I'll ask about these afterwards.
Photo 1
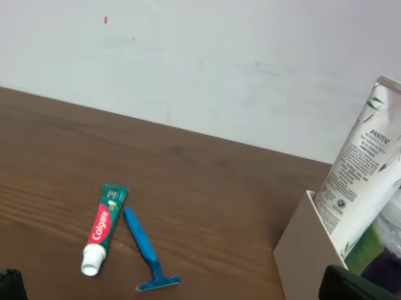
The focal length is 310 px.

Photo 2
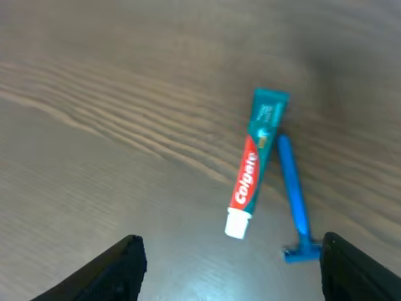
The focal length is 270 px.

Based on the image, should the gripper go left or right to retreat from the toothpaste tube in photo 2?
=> left
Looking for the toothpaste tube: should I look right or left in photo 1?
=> left
